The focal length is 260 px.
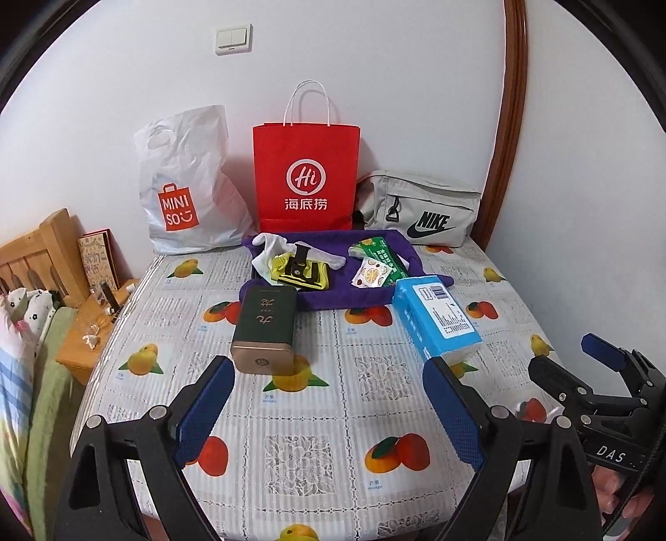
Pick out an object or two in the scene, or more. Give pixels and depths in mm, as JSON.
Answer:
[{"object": "table", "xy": [316, 400], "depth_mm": 315}, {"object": "purple towel", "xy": [346, 298], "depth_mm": 429}]

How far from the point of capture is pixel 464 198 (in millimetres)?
599

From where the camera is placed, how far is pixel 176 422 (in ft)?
0.22

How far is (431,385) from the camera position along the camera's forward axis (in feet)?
0.35

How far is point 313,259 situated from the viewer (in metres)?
0.49

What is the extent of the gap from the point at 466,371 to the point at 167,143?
0.67 m

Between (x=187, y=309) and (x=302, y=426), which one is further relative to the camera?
(x=187, y=309)

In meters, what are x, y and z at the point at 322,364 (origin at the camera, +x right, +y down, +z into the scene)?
(-0.009, 0.108, 0.359)

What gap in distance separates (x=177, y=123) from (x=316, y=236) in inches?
15.40

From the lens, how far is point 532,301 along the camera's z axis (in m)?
0.59

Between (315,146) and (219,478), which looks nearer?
(219,478)

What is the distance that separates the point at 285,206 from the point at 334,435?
48.1cm

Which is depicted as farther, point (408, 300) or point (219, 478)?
point (408, 300)

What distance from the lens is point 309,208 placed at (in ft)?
1.87

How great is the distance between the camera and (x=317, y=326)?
0.41m

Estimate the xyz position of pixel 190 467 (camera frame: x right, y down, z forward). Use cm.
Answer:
(-16.6, 21.4, 21.8)

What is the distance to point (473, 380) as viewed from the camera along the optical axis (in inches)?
13.38

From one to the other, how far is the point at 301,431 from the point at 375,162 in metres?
0.65
